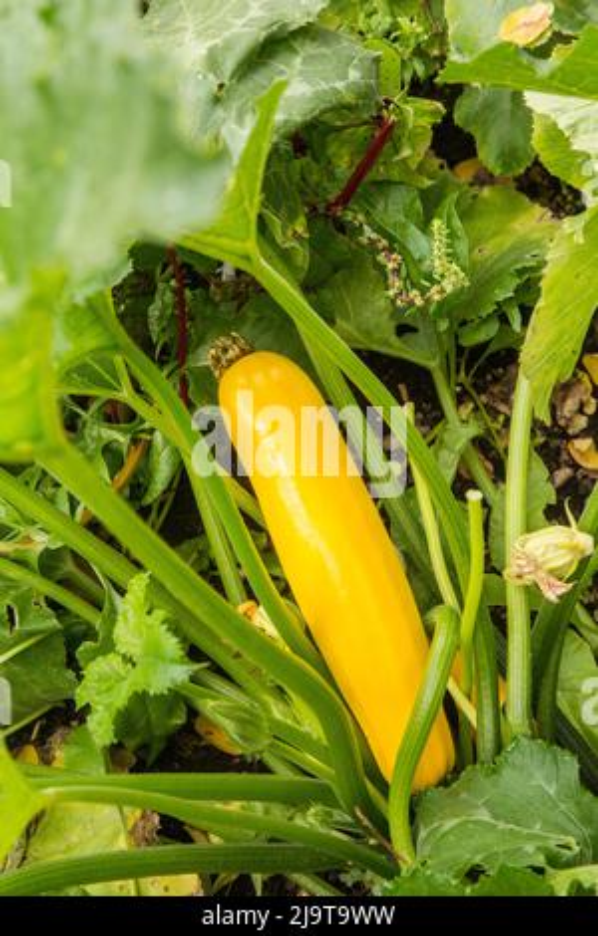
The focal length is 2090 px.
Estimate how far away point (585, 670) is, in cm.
105.1
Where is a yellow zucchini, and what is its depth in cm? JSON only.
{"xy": [335, 556], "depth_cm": 100.3}
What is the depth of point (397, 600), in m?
1.01
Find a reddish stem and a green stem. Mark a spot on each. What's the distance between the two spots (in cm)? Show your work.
Reddish stem: pixel (180, 321), depth: about 110.1 cm
Green stem: pixel (419, 461), depth: about 95.1 cm
Difference in the image plane: about 13.9 cm
Depth difference = 110.1 - 95.1 = 15.0 cm
Total distance = sqrt(difference in the image plane^2 + depth difference^2) = sqrt(13.9^2 + 15.0^2) = 20.5 cm
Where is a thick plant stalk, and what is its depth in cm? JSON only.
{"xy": [220, 620], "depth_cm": 84.8}
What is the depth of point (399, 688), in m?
1.00
